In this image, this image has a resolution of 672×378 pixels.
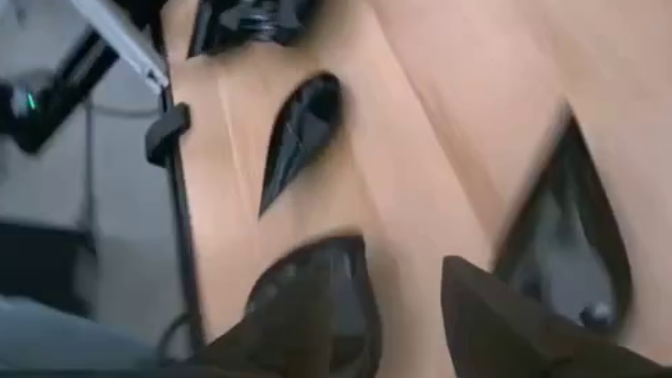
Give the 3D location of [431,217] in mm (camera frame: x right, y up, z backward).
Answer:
(47, -14, -219)

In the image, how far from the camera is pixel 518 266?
0.173 metres

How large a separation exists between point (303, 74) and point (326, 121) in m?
0.057

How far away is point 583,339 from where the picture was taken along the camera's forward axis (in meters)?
0.065

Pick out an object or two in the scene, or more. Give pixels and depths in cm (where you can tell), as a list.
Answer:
- rounded plate [324,314]
- teardrop plate [572,246]: 16.2 cm

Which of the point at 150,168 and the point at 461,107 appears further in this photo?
the point at 150,168

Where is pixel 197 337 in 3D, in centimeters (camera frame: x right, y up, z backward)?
(-9.3, -10.0, -30.4)

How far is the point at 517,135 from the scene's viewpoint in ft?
0.666

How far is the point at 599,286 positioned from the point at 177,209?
11.88 inches

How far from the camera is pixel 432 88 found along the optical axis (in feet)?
0.783

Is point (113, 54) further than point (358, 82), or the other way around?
point (113, 54)

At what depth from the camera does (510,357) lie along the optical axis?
70 mm

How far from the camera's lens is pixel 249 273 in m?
0.289

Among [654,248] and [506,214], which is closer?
[654,248]

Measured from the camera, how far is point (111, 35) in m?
0.425

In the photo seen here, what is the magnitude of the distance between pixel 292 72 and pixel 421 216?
0.150m

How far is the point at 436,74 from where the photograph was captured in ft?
0.785

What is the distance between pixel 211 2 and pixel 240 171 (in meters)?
0.159
